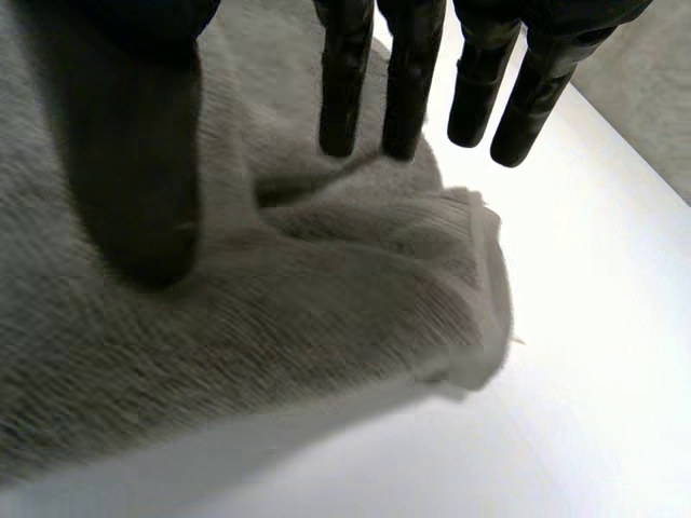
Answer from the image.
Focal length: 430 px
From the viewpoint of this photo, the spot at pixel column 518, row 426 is 21.7 centimetres away.
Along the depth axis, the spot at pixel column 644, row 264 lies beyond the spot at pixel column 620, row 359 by 10.5 centimetres.
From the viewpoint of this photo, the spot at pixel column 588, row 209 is 40.1 centimetres away.
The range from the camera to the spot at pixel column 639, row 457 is 24.2 centimetres.
